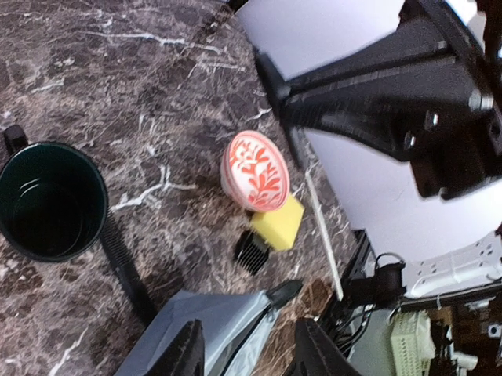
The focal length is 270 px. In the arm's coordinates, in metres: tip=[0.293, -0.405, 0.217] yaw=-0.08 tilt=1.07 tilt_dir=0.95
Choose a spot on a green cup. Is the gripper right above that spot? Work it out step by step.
Green cup: pixel (52, 188)
Going straight down, the gripper lands at: (110, 308)
Offset right in the picture ≈ -0.080 m
Offset up in the picture ≈ 0.104 m
Picture right, in the arm's axes = (cos(yaw), sin(yaw)) = (cos(-0.08), sin(-0.08)) = (0.997, -0.080)
Picture up, in the arm's axes = (-sin(yaw), cos(yaw)) = (0.080, 0.997)
Move = offset right * picture right + offset up * picture up = -0.080 * (0.997, -0.080) + 0.104 * (0.080, 0.997) = (-0.071, 0.110) m
Target = tip + move = (0.293, -0.405) + (-0.071, 0.110) = (0.222, -0.295) m
Distance to move = sqrt((-0.071)^2 + 0.110^2) = 0.131 m
Lined up (within 0.02 m)? 0.131 >= 0.02, so no
